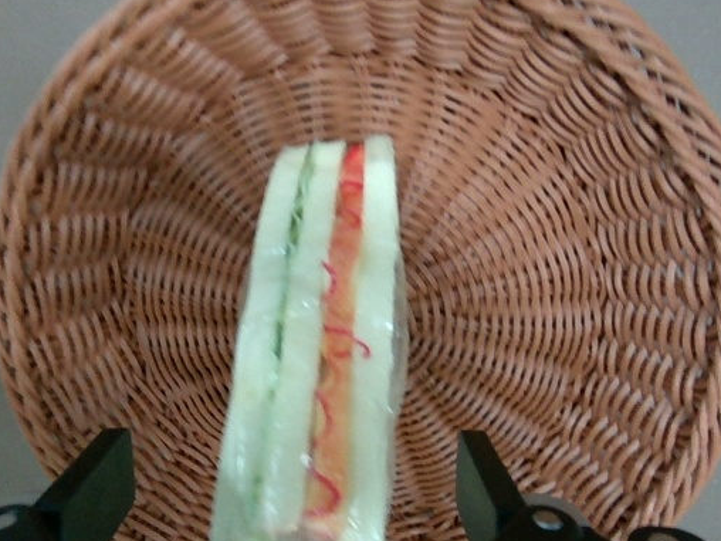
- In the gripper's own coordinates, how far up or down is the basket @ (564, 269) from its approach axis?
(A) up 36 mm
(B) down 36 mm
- A
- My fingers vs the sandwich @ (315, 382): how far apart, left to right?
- right 5 mm
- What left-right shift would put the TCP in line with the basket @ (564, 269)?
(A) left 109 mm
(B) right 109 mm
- B
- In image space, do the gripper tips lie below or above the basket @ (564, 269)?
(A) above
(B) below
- B
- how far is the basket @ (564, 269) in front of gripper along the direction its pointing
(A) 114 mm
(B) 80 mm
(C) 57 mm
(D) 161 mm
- B
